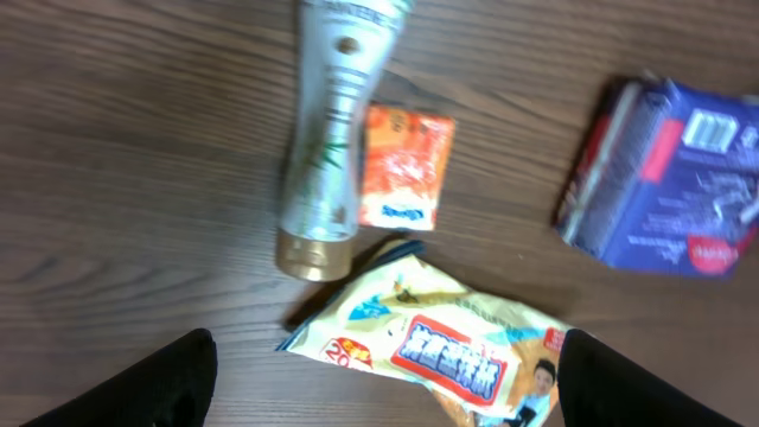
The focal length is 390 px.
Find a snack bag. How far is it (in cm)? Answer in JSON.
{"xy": [409, 136], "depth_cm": 22.5}
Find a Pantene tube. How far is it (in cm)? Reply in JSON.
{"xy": [349, 29], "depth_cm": 18.2}
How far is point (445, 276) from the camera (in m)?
0.29
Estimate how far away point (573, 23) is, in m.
0.24
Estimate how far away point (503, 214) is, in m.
0.29
